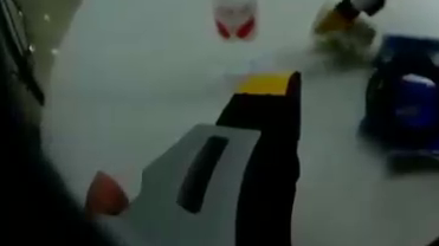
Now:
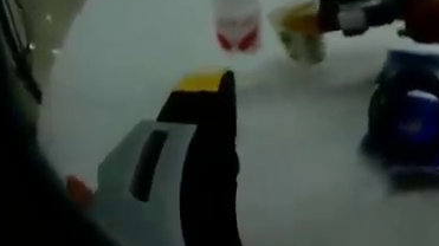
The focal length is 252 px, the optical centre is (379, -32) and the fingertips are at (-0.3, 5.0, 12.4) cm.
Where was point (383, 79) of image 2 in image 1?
[380, 64]
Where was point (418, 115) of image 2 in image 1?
[414, 100]
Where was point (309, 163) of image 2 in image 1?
[309, 148]
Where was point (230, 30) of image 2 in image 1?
[228, 18]
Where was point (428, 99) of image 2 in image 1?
[425, 84]
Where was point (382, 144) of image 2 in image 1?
[380, 129]
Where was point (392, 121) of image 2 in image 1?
[389, 106]
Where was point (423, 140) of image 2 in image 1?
[419, 124]
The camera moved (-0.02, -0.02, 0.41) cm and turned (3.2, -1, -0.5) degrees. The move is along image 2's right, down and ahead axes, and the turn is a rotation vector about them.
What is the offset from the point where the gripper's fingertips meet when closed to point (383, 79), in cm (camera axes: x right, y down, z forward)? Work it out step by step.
Match in image 1: (380, 64)
Lens distortion: small
With the camera's turn undone = (380, 64) rotated by (-3.2, 1, 0.5) degrees = (384, 81)
Parallax in y = 81 - 79 = 2 px, too small to triangulate
Estimated depth: about 32.6 cm
Right of the camera: about 0.7 cm
Down from the camera: about 15.6 cm
Offset = (right, down, depth) - fingertips = (0.7, 15.6, 32.6) - (-0.3, 5.0, 12.4) = (1.0, 10.6, 20.2) cm
Would closing now pinch that exact spot? no
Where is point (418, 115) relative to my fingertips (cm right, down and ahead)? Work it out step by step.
Match in image 1: (414, 100)
Lens distortion: too large to triangulate
Estimated depth: about 25.2 cm
Right of the camera: about 4.5 cm
Down from the camera: about 17.0 cm
Offset = (right, down, depth) - fingertips = (4.5, 17.0, 25.2) - (-0.3, 5.0, 12.4) = (4.8, 12.0, 12.8) cm
Would closing now pinch that exact spot? no
